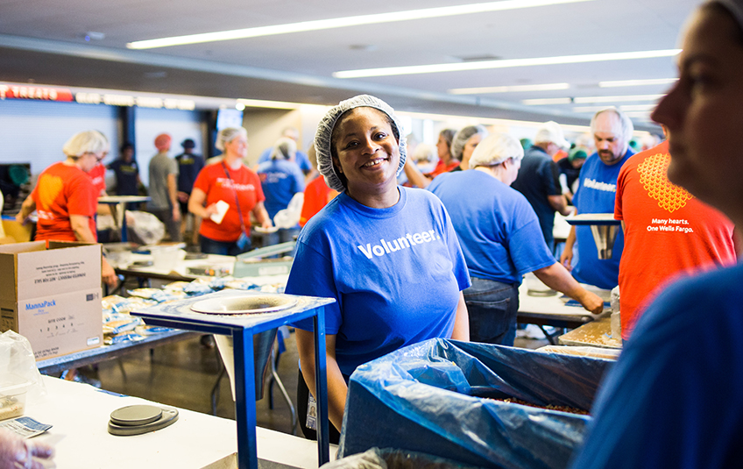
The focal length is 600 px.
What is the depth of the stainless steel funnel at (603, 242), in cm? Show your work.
Opposite edges: (604, 225), (604, 259)
Actual size ~ 16.3 cm
Apparent size = 259 - 225 = 34 px
Distance from the camera = focal length * actual size / apparent size = 600 * 16.3 / 34 = 287.6 cm
